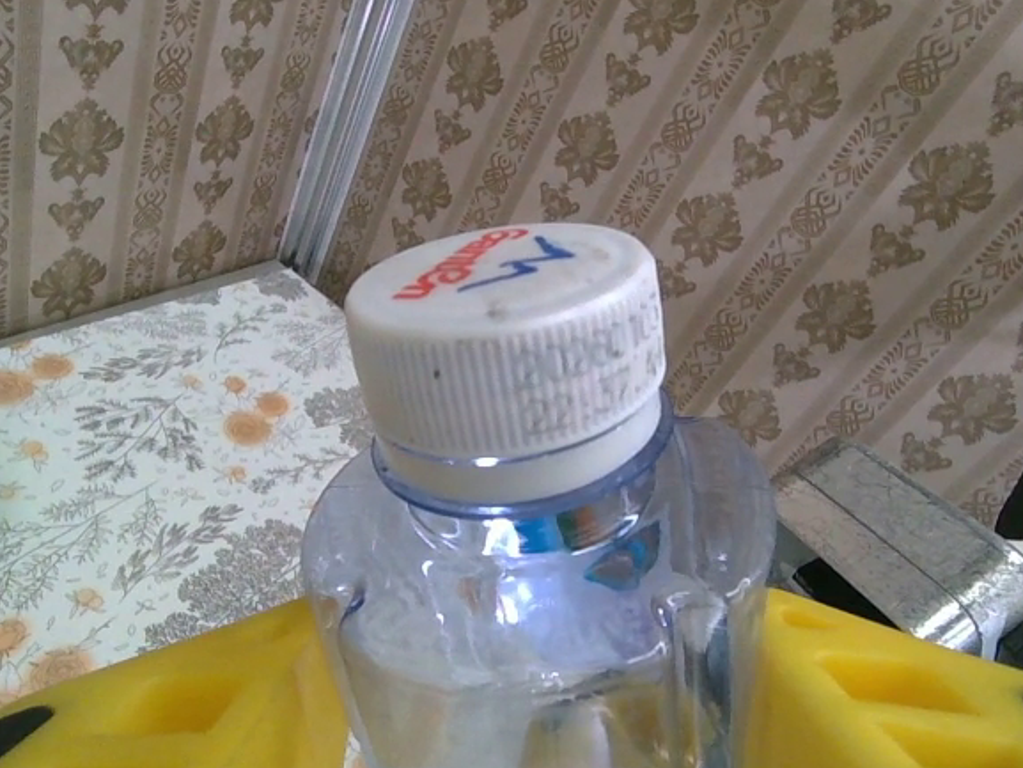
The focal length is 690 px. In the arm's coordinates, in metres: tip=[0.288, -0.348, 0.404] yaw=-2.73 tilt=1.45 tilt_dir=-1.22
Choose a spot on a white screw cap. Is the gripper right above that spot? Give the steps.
White screw cap: pixel (507, 344)
Spot straight below the gripper: (533, 626)
Offset right in the image ~ -0.021 m
Offset up in the image ~ -0.002 m
Image right, in the arm's axes = (cos(yaw), sin(yaw)) = (cos(-2.73), sin(-2.73)) = (-0.916, -0.400)
Image up, in the arm's axes = (-sin(yaw), cos(yaw)) = (0.400, -0.916)
Move = offset right * image right + offset up * image up = -0.021 * (-0.916, -0.400) + (-0.002) * (0.400, -0.916) = (0.018, 0.010) m
New position = tip + move = (0.288, -0.348) + (0.018, 0.010) = (0.306, -0.338) m
Length of the move = sqrt(0.018**2 + 0.010**2) = 0.021 m
Lined up (within 0.02 m)? 0.021 >= 0.02, so no
